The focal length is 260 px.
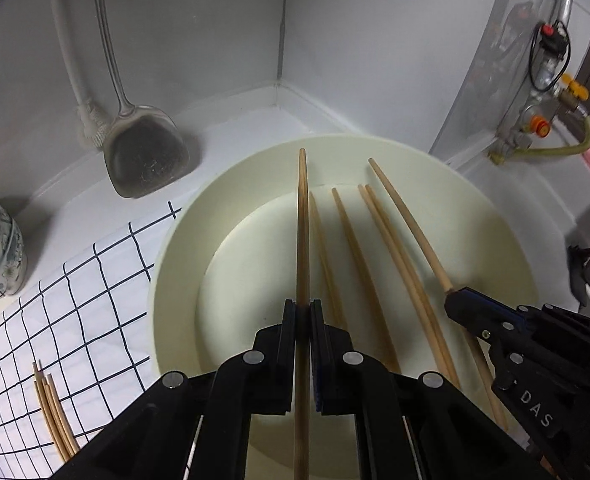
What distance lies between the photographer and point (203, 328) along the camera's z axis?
17.2 cm

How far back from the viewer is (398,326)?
18.1 cm

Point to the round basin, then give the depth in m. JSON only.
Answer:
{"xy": [386, 158], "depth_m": 0.225}

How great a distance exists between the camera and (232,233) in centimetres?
21.5

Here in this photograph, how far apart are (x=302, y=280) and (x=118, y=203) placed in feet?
0.860

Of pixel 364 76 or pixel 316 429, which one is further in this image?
pixel 364 76

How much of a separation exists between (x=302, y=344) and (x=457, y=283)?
0.583 ft

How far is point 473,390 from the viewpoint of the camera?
0.149 metres

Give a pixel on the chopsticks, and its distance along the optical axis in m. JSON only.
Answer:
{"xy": [346, 230], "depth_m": 0.223}

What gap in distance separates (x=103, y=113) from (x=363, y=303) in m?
0.347

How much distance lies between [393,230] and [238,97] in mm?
285

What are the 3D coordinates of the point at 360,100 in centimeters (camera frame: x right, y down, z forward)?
(7.3, -15.9, 25.8)

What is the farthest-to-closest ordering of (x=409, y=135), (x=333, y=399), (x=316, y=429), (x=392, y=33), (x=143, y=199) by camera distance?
(x=143, y=199), (x=409, y=135), (x=392, y=33), (x=316, y=429), (x=333, y=399)

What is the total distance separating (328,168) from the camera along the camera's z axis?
23.3 cm

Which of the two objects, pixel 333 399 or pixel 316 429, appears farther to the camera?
pixel 316 429

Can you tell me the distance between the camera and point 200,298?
0.182 m

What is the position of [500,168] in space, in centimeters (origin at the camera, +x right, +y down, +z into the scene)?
(38.5, -13.6, 35.8)

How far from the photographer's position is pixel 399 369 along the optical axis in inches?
6.38

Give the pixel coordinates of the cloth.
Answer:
[70,293]

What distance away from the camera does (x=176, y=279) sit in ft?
0.501
